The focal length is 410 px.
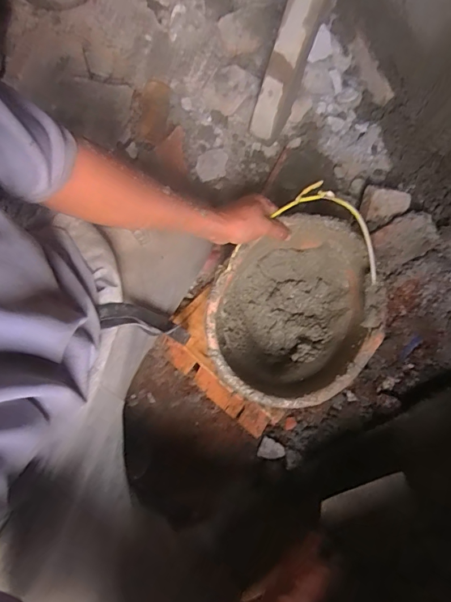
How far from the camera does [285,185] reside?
828 millimetres

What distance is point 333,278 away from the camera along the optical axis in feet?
2.228

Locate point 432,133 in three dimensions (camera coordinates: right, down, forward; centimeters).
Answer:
(39.3, -31.9, 77.9)

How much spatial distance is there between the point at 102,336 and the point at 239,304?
0.890 feet

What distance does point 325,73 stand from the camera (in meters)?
0.833

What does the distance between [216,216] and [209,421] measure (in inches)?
14.94

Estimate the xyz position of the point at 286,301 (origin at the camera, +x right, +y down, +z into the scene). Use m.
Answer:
(0.107, 0.001, 0.712)

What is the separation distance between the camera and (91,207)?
1.507 ft

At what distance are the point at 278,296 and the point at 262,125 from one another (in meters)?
0.338

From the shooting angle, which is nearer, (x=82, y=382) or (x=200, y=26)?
(x=82, y=382)

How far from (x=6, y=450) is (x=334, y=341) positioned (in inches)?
19.35

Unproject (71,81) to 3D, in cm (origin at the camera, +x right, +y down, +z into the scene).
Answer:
(-28.0, -39.6, 74.0)

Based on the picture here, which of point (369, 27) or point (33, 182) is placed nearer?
point (33, 182)

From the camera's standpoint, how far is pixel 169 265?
0.621m

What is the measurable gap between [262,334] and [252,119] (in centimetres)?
42.2

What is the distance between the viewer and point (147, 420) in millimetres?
749

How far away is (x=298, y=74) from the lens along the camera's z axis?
65.3 centimetres

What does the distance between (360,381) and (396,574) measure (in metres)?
0.286

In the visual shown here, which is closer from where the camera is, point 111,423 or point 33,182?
point 33,182

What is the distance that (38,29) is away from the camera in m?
0.820

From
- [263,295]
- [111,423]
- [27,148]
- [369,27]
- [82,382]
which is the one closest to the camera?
[27,148]

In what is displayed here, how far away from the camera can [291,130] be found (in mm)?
844

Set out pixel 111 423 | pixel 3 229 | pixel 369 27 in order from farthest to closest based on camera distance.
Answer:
1. pixel 369 27
2. pixel 111 423
3. pixel 3 229
